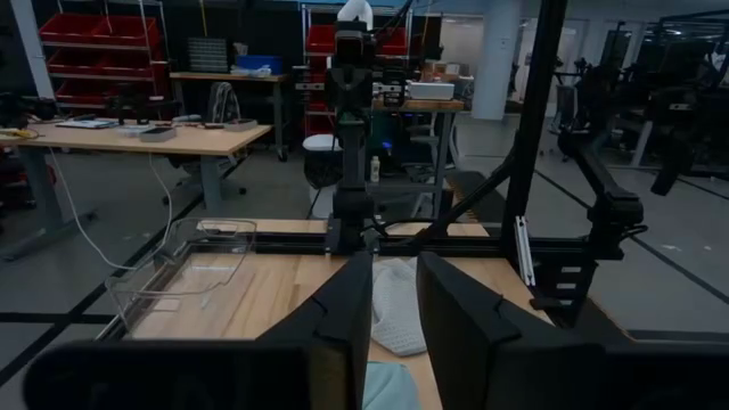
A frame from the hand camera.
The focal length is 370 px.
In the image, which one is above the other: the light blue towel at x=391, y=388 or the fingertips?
The fingertips.

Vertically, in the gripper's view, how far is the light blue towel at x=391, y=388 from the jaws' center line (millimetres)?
Down 322 mm.

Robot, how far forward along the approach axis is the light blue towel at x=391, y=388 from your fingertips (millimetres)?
Approximately 268 mm.

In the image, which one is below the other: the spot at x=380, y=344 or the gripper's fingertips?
The spot at x=380, y=344.

